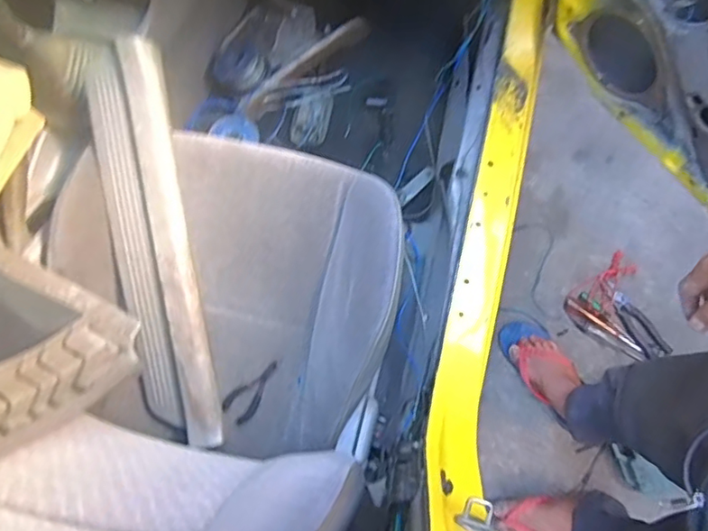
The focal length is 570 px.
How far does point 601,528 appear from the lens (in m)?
0.925

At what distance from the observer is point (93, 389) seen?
745mm

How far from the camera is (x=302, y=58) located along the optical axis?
45.47 inches

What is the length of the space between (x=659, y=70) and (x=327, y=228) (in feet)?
1.864

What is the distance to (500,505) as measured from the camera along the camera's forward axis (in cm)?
115.7

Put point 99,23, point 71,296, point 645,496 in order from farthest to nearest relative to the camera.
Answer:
point 645,496 > point 99,23 > point 71,296

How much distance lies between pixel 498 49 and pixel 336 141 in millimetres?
361

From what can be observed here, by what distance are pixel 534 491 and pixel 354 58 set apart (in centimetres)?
97.1

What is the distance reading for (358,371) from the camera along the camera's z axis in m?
0.833

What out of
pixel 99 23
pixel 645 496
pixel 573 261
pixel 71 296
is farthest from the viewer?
pixel 573 261

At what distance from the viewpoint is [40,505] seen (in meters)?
0.590

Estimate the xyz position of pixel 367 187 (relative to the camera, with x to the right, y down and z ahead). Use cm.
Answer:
(2.2, -11.8, 86.7)

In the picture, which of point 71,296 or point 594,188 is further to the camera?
point 594,188

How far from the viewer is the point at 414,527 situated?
563 millimetres

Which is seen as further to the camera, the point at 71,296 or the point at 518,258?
the point at 518,258

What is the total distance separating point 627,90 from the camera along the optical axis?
3.188 feet

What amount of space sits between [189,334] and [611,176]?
1.017 meters

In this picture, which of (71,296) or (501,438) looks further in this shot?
(501,438)

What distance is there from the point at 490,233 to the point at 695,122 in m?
0.369

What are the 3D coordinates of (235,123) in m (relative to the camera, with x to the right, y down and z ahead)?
(-0.224, -0.274, 1.127)

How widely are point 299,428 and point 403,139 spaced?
607 millimetres

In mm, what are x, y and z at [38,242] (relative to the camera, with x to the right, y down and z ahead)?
(-475, -34, 902)

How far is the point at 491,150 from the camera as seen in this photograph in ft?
3.441
